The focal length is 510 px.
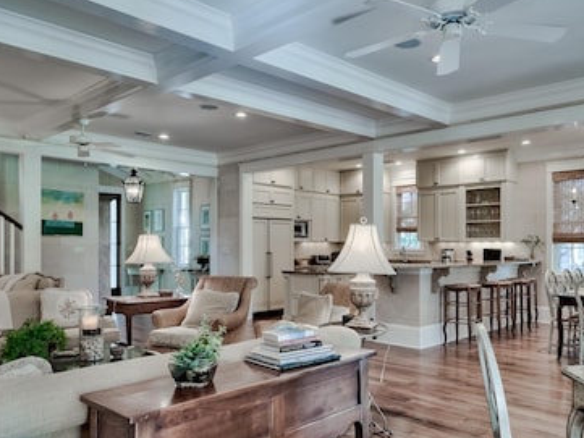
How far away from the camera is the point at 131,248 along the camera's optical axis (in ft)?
39.5

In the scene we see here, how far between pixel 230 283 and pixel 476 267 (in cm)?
364

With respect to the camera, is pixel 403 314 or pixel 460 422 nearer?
pixel 460 422

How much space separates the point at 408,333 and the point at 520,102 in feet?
9.68

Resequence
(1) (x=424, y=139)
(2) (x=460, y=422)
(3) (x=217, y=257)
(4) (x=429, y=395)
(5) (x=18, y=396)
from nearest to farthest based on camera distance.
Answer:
1. (5) (x=18, y=396)
2. (2) (x=460, y=422)
3. (4) (x=429, y=395)
4. (1) (x=424, y=139)
5. (3) (x=217, y=257)

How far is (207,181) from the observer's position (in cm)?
1009

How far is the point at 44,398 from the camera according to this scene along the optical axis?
1.79 m

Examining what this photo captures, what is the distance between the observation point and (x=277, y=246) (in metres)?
9.52

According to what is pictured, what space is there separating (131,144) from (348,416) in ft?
21.8

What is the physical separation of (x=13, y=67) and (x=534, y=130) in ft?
16.7

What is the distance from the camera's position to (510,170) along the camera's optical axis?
8.36 meters

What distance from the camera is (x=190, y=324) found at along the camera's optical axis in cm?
524

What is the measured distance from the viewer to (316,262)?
9.99 m

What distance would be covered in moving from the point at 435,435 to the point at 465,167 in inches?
251

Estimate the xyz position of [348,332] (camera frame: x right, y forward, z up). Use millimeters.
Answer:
(342, 3009, -679)

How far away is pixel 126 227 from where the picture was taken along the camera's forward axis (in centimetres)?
1199

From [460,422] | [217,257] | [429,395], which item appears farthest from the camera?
[217,257]

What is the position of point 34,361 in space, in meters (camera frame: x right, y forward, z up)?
(-1.08, 2.22, -0.61)

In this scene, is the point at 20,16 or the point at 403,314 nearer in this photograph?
the point at 20,16

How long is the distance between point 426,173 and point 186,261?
5.22m

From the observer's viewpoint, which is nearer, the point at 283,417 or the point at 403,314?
the point at 283,417

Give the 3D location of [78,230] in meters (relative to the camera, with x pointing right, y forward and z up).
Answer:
(-3.61, 9.05, -0.22)

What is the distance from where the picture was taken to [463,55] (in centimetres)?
436
